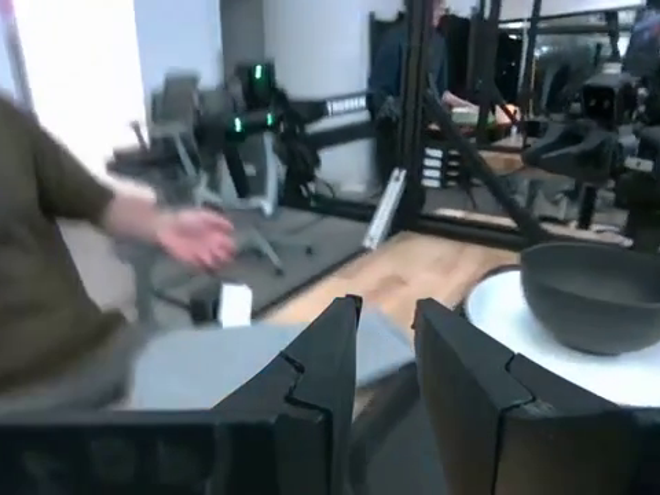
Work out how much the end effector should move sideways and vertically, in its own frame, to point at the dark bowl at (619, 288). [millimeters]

Right by 266 mm, down by 146 mm.

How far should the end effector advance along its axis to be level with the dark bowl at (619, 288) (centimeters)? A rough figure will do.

32 cm.

